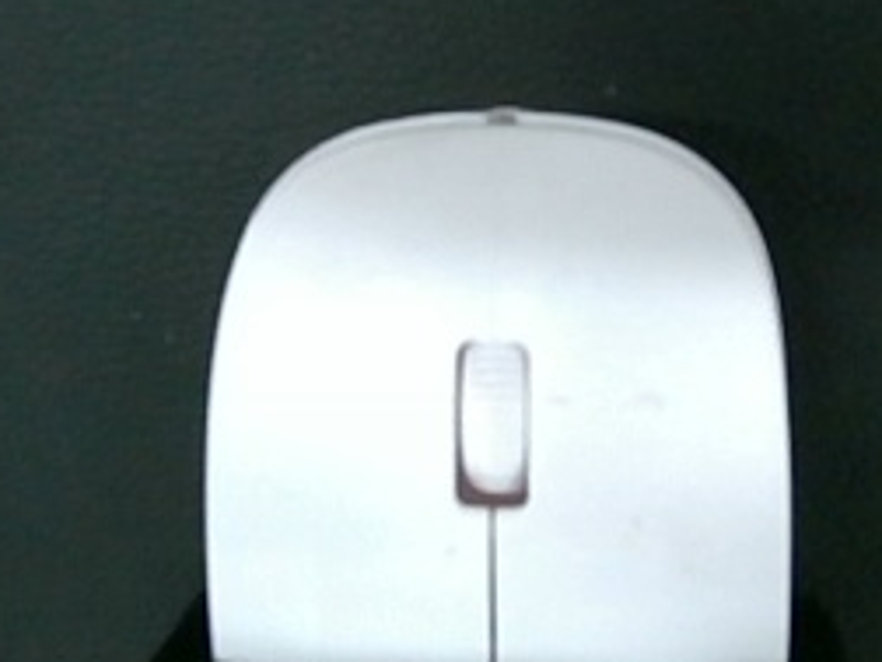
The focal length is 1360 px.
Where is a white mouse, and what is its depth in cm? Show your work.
Pixel: (495, 436)
Edges: (208, 567), (789, 567)
Size in the image = 789 - 208 = 581 px
Actual size ~ 5.7 cm
Depth = focal length * actual size / size in the image = 1360 * 5.7 / 581 = 13.3 cm
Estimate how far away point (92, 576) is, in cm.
17.1
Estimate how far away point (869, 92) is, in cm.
15.2
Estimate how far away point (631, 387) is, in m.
0.129
